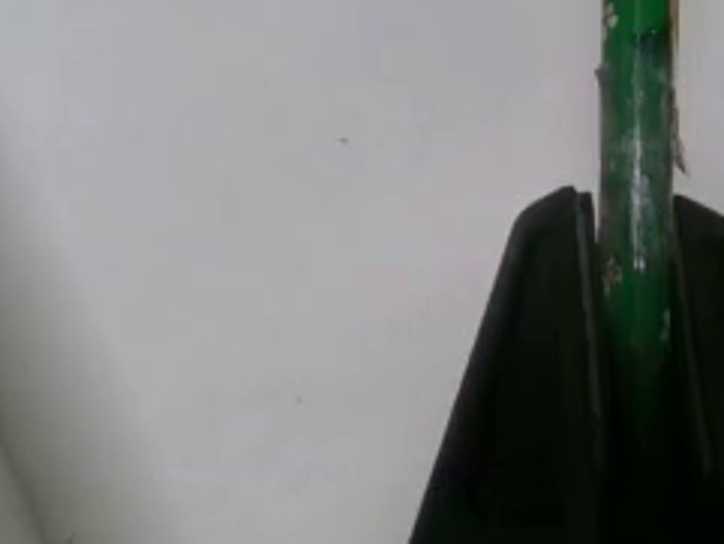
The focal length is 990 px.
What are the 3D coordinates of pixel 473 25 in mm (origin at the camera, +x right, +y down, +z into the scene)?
(30, -66, 263)

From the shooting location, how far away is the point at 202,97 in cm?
26.6

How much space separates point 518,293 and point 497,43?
173mm

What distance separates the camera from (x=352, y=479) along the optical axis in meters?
0.250

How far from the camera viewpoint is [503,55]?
0.261 m

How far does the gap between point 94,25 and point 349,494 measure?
0.450 feet

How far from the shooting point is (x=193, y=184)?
0.864 ft

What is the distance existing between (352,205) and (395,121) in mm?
25

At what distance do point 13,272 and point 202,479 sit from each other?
0.070m

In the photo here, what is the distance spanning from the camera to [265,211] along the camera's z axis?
0.261 metres

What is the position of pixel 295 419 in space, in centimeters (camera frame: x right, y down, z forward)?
(-1.6, 3.6, 25.4)

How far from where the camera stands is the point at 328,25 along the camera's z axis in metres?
0.266

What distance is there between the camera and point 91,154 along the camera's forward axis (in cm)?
26.6

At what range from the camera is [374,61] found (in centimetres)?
26.3

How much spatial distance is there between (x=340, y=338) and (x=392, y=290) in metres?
0.018

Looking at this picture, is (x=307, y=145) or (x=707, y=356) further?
(x=307, y=145)

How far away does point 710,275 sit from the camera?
10.0cm

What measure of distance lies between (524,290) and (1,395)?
19.0 centimetres

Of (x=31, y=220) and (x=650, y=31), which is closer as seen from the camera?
(x=650, y=31)

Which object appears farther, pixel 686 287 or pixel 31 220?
pixel 31 220

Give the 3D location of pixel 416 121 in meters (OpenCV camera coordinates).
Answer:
(0.015, -0.040, 0.261)
